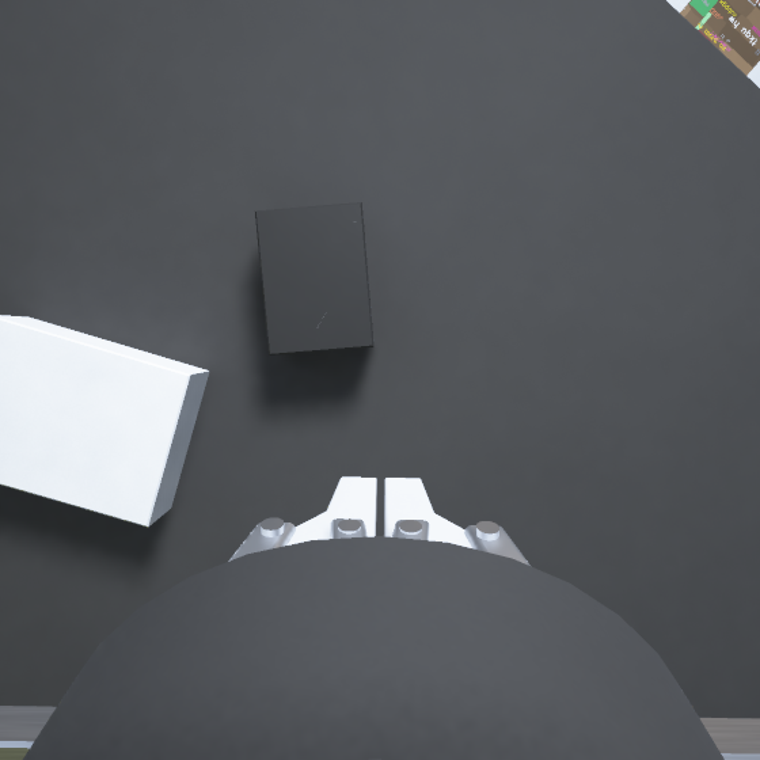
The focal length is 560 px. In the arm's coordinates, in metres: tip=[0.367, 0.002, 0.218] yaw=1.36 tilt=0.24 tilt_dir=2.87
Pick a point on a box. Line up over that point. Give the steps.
Box: pixel (315, 278)
Going straight down, the gripper lands at: (377, 423)
Error right in the image ≈ -0.029 m
Error up in the image ≈ 0.068 m
Image right, in the arm's axes = (cos(yaw), sin(yaw)) = (cos(1.36), sin(1.36)) = (0.209, 0.978)
Image up, in the arm's axes = (-sin(yaw), cos(yaw)) = (-0.978, 0.209)
Move = error right * image right + error up * image up = -0.029 * (0.209, 0.978) + 0.068 * (-0.978, 0.209) = (-0.073, -0.014) m
New position = tip + move = (0.367, 0.002) + (-0.073, -0.014) = (0.294, -0.012) m
Distance to move = sqrt((-0.073)^2 + (-0.014)^2) = 0.074 m
Lined up to begin with (within 0.02 m)? 0.074 >= 0.02, so no
